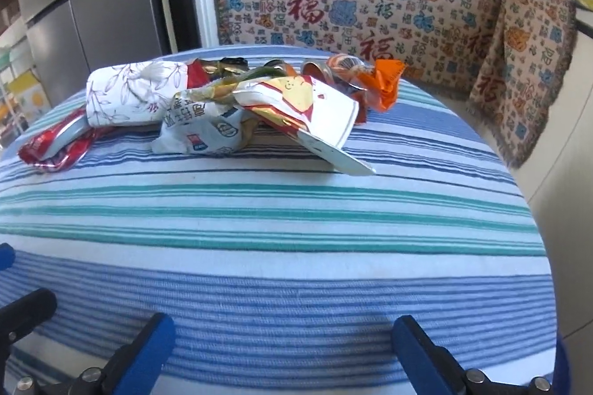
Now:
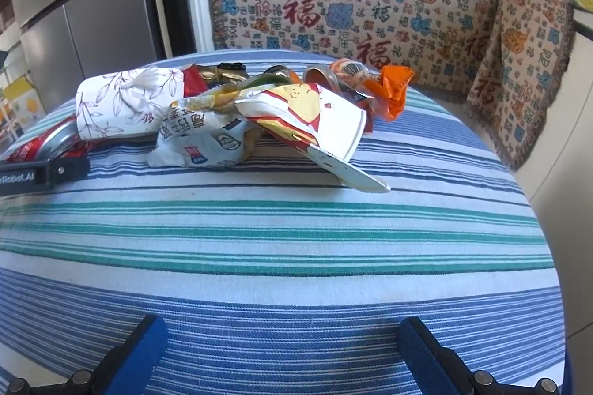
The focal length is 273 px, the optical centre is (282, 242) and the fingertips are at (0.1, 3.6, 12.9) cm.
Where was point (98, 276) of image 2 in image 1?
[103, 252]
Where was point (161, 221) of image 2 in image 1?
[163, 202]
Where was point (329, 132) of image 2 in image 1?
[321, 121]
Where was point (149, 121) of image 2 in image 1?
[154, 110]
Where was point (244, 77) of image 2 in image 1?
[244, 70]
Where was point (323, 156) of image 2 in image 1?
[312, 140]
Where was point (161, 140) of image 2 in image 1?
[165, 128]
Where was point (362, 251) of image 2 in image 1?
[350, 230]
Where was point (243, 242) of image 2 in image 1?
[238, 220]
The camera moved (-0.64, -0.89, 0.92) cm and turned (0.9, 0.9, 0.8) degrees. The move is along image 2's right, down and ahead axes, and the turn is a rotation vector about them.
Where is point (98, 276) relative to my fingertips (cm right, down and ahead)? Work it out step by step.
Same point in image 1: (103, 252)
Lens distortion: too large to triangulate
Estimated depth ≈ 12.1 cm
Right of the camera ≈ -9.9 cm
Down from the camera ≈ 1.8 cm
Offset = (right, down, depth) − fingertips = (-9.9, 1.8, 12.1) − (0.1, 3.6, 12.9) = (-10.0, -1.8, -0.8) cm
Is that point where the fingertips would close? no
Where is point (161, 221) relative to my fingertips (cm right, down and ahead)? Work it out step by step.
Same point in image 1: (163, 202)
Lens distortion: too large to triangulate
Estimated depth ≈ 14.3 cm
Right of the camera ≈ -6.8 cm
Down from the camera ≈ -1.2 cm
Offset = (right, down, depth) − fingertips = (-6.8, -1.2, 14.3) − (0.1, 3.6, 12.9) = (-6.9, -4.8, 1.4) cm
Is that point where the fingertips would close? no
